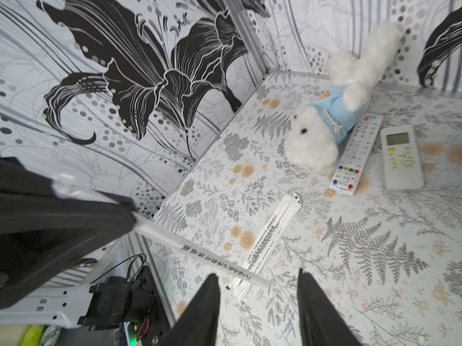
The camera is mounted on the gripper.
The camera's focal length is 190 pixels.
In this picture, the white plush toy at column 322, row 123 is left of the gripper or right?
right
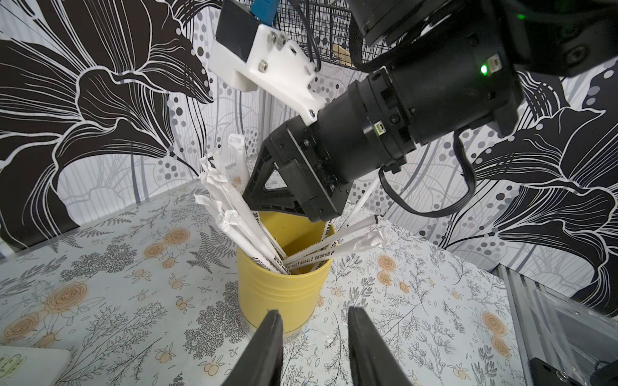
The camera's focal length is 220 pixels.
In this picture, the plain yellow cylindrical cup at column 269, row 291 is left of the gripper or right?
left
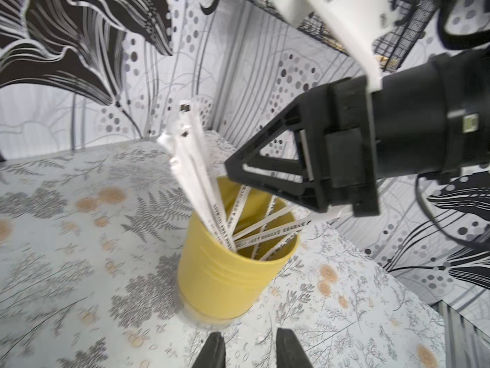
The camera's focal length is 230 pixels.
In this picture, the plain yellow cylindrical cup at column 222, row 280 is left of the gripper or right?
left
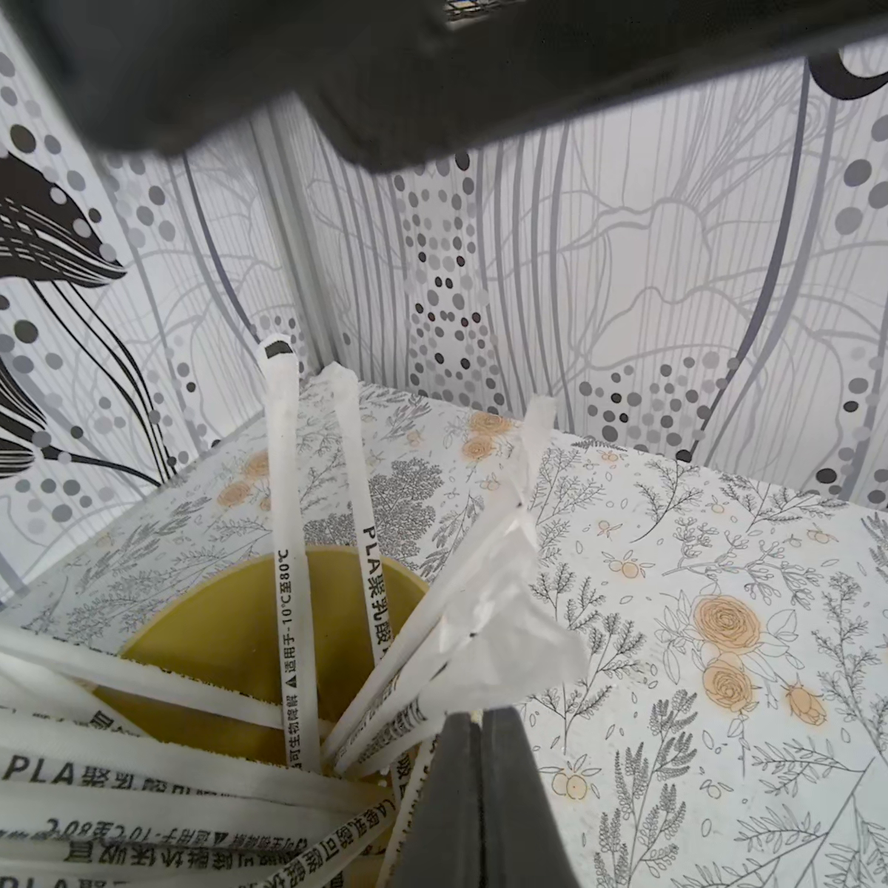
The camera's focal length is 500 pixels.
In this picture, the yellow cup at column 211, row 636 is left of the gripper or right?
left
